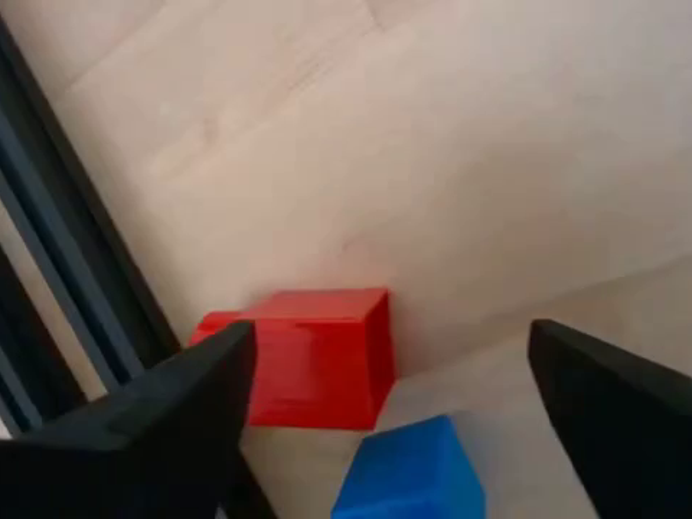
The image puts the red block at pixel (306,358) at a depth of 11.9 cm.
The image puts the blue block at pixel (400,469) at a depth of 12.8 cm.
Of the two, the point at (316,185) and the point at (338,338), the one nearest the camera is the point at (338,338).
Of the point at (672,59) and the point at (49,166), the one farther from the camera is the point at (49,166).
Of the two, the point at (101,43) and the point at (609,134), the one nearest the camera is the point at (609,134).
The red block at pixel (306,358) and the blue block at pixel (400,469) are 4.2 cm apart.
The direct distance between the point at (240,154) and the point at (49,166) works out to 6.3 cm.
